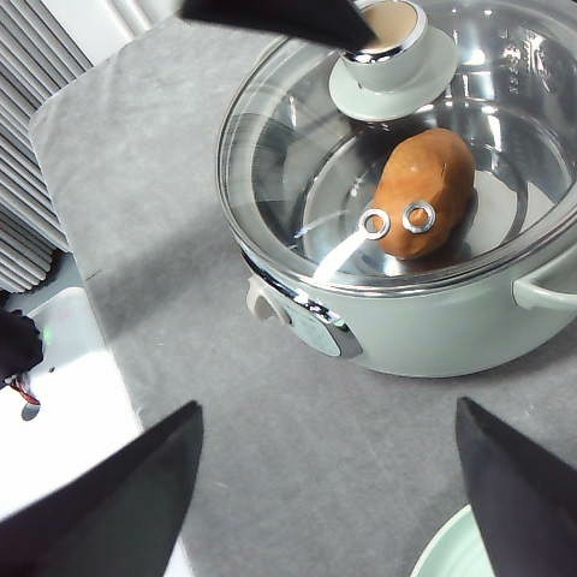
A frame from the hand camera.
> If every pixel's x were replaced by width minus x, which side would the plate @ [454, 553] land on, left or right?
left
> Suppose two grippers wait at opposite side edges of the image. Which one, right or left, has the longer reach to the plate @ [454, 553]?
left
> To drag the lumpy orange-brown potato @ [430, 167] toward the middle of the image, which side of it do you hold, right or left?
left
